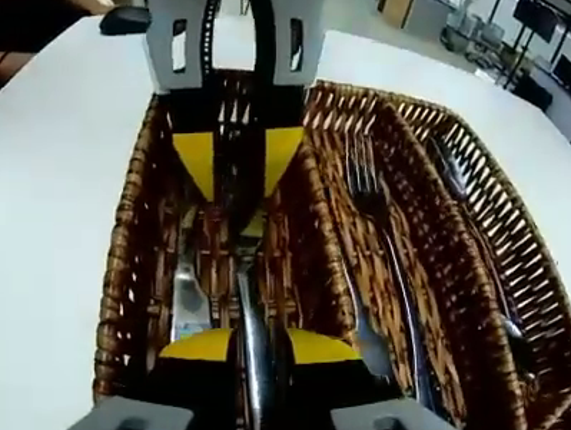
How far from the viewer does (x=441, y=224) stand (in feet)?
0.54

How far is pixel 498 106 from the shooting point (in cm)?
47.0

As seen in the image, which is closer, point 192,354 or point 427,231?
point 192,354

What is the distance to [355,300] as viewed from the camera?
0.495 ft

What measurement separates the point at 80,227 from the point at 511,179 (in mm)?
433

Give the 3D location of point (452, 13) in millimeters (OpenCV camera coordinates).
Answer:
(2760, -3081, 3457)

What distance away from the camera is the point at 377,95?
0.704 ft

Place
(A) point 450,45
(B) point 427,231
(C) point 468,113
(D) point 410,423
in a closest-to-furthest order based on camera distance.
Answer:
(D) point 410,423 < (B) point 427,231 < (C) point 468,113 < (A) point 450,45

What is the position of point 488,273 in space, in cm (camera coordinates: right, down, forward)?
(15.0, 4.3, 18.3)

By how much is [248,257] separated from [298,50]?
10.9 cm

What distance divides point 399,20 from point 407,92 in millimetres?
4492

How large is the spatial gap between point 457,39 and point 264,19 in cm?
504.1

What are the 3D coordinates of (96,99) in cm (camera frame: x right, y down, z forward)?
(-17.1, -10.6, 22.4)

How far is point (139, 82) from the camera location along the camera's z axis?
253 mm

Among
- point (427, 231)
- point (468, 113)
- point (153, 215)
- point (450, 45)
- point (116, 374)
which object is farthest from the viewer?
point (450, 45)

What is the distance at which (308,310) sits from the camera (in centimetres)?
13.5

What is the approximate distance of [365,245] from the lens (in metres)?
0.18

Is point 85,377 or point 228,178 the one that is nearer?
point 85,377

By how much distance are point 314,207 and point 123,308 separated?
0.09 m

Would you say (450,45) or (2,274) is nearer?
(2,274)

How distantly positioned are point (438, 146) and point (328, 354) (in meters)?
0.21

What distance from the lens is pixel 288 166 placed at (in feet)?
0.59

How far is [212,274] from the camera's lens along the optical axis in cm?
14.7
